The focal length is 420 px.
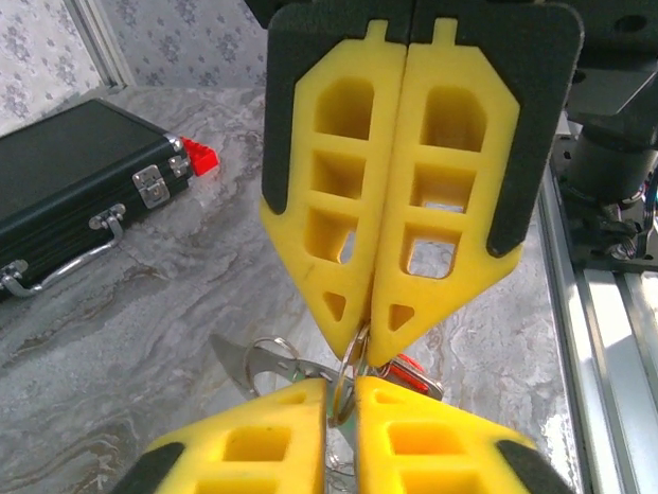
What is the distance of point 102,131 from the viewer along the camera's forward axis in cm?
45.1

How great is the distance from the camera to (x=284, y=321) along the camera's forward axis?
13.03 inches

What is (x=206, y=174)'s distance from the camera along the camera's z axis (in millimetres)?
493

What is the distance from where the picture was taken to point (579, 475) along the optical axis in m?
0.23

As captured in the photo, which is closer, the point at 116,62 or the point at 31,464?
the point at 31,464

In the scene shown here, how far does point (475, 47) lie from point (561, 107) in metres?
0.02

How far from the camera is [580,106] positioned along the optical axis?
0.368 ft

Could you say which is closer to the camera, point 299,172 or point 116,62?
point 299,172

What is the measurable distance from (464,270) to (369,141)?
29 mm

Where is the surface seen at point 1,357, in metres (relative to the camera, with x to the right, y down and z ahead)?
(-0.263, 0.089, 0.332)

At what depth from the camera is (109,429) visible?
0.28 m

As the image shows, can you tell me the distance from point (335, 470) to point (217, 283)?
18.7 cm

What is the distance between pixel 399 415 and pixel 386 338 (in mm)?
16

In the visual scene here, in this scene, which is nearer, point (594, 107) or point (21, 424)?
point (594, 107)

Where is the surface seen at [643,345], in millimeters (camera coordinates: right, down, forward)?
(220, 68, 286)

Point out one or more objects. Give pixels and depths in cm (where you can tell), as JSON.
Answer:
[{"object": "red-headed key", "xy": [414, 373]}, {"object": "red block", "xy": [199, 155], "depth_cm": 48.9}, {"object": "keyring", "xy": [355, 355]}, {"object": "silver key blade", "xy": [233, 362], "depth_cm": 30.9}, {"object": "black case", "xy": [61, 170], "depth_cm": 40.0}]

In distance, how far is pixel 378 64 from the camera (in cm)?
7.1

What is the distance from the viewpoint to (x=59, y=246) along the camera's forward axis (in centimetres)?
37.8
